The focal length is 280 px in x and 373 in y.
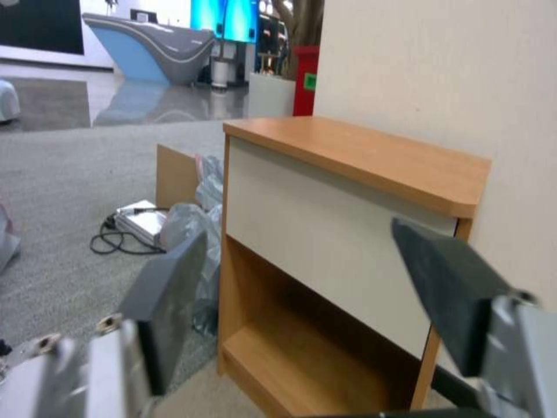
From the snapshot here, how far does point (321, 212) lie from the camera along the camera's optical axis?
431 mm

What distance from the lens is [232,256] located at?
1.932ft

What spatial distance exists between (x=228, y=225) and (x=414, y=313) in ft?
1.152

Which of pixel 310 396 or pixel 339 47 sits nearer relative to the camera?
pixel 310 396

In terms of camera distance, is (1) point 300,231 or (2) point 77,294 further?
(2) point 77,294

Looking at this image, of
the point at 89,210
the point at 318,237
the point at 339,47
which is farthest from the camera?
the point at 89,210

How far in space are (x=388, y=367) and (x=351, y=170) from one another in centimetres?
43.7

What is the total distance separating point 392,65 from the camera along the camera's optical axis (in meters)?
0.660

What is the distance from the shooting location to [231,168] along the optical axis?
1.751 feet

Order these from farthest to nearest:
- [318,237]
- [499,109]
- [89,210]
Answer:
[89,210] > [499,109] > [318,237]

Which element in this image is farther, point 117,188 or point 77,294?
point 117,188

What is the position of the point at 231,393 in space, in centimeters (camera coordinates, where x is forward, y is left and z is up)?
(62.5, 10.5, -30.5)

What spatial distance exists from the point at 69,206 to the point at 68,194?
0.405ft

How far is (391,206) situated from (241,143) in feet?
0.878

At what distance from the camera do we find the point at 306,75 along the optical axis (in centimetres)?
94.8

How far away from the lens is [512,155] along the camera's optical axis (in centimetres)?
56.1

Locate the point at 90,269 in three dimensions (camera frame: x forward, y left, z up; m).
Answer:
(0.866, 0.581, -0.138)

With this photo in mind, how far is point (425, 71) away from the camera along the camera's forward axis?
0.623 meters

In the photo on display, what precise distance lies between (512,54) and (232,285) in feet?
2.134

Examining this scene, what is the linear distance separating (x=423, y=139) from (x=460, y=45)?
0.156 m

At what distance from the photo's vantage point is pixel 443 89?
609mm

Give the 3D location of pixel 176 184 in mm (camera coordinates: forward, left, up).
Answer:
(1167, 425, 78)

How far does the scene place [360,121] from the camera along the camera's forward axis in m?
0.724
